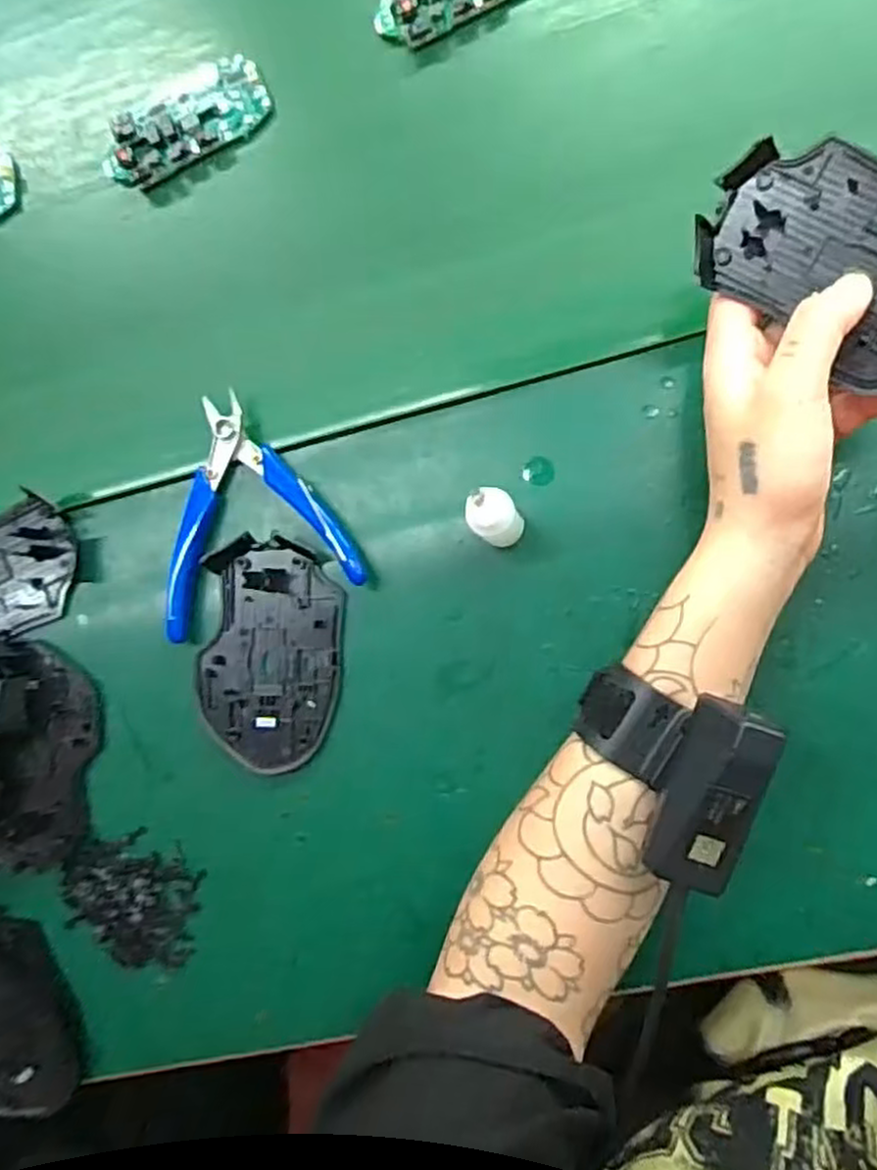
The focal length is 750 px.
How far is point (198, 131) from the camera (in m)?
0.406
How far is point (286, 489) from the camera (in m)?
0.375
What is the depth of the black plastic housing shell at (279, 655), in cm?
38.5
